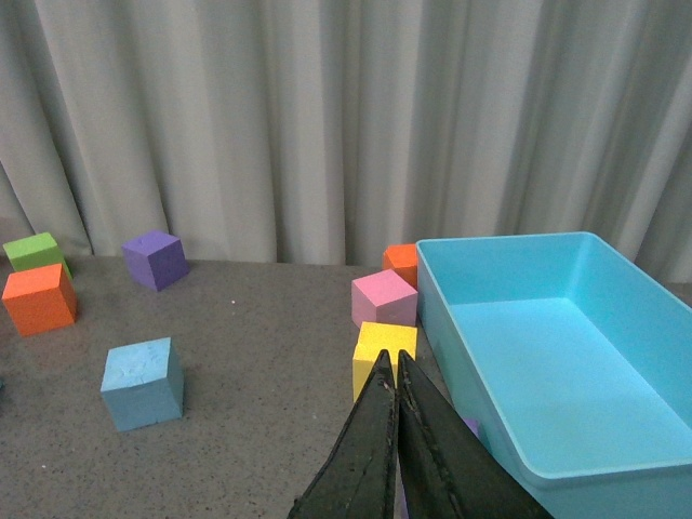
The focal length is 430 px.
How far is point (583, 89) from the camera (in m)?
0.568
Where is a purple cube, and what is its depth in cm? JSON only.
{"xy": [155, 256], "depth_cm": 60.0}
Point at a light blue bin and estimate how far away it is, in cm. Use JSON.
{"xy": [560, 345], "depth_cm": 51.1}
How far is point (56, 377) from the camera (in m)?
0.476
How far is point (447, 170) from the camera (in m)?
0.679
